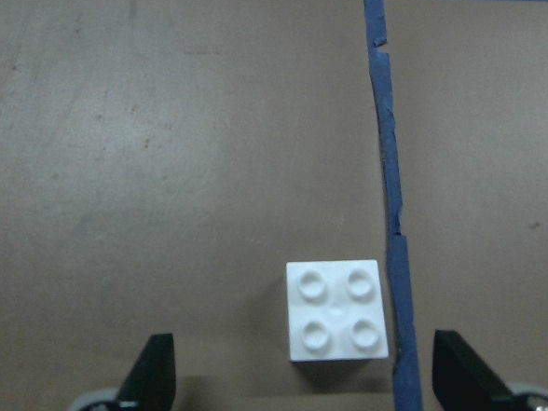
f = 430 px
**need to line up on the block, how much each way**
0.4 inches right; 0.6 inches up

